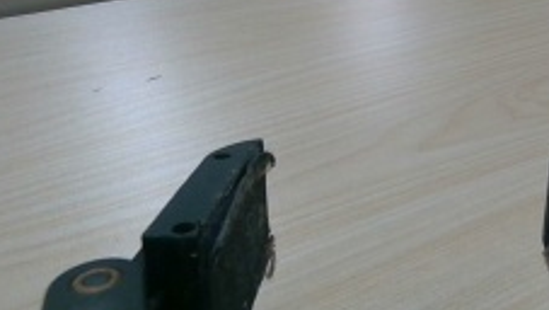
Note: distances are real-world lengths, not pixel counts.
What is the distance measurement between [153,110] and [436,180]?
0.160m

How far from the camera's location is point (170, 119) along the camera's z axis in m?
0.289

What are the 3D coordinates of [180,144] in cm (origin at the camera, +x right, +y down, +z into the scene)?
(-4.4, -0.5, 26.7)

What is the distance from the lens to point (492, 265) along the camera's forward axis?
0.568ft

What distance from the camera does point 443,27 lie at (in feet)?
1.224

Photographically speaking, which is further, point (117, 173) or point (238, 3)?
point (238, 3)

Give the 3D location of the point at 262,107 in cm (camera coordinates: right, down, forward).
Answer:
(-0.5, -2.6, 28.9)

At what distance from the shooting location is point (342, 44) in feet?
1.173

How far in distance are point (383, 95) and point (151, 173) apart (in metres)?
0.129

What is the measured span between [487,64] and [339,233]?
180mm

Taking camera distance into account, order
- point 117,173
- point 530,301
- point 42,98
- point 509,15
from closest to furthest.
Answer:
point 530,301 < point 117,173 < point 42,98 < point 509,15

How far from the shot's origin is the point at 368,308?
0.543 feet

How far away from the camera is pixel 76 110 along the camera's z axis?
30.9 cm

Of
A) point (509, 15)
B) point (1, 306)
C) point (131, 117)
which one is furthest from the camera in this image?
point (509, 15)

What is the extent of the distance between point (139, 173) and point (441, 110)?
0.152 meters

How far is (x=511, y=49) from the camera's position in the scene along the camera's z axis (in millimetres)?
328

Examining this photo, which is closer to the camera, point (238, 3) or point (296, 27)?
point (296, 27)

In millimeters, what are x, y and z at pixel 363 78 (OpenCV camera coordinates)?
(54, -46, 309)

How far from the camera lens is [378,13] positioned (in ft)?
1.353

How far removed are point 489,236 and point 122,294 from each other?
0.502 ft

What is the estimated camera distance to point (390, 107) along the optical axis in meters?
0.275

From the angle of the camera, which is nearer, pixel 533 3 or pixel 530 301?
pixel 530 301

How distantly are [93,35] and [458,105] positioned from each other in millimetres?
279
